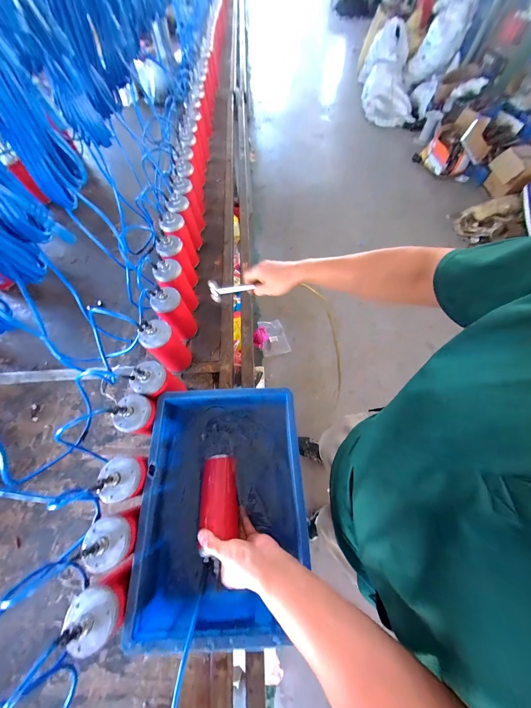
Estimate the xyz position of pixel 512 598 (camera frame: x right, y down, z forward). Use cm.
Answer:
(16.6, 16.4, 15.4)

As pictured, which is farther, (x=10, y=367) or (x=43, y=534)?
(x=10, y=367)

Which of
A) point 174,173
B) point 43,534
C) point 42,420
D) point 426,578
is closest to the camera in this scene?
point 426,578

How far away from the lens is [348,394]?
1.475 m

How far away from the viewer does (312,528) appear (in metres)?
1.056

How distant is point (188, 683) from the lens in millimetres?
423

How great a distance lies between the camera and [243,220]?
96.5 centimetres

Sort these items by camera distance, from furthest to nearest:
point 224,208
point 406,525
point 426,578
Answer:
point 224,208, point 406,525, point 426,578

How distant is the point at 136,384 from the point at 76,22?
831 millimetres

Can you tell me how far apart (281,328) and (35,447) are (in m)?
1.288

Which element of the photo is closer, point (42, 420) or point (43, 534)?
point (43, 534)

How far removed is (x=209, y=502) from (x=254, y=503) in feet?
0.332

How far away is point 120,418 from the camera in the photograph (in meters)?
0.458

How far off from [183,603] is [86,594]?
0.503ft

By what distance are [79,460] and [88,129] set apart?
77.9 cm

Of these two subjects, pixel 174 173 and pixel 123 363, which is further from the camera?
pixel 174 173

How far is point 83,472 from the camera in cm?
56.9

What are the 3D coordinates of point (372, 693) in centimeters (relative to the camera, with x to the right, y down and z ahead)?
(10.8, 34.3, 23.2)

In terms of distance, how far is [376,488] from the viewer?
31.9 centimetres

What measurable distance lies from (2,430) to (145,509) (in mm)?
512

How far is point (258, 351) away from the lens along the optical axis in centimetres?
151.1

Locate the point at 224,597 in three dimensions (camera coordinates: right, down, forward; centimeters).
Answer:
(-7.2, 43.1, 40.6)

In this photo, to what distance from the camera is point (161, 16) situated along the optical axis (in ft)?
3.597
